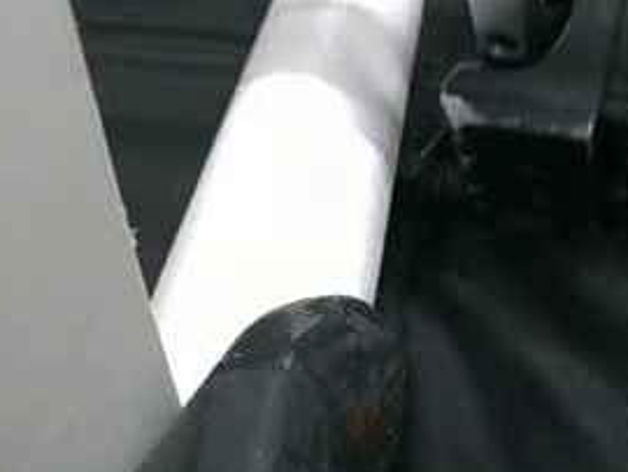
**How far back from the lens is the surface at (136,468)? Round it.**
about 7 centimetres

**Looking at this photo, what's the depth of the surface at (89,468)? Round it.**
about 7 centimetres

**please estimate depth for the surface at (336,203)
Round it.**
about 16 centimetres

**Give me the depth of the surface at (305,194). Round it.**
about 16 centimetres

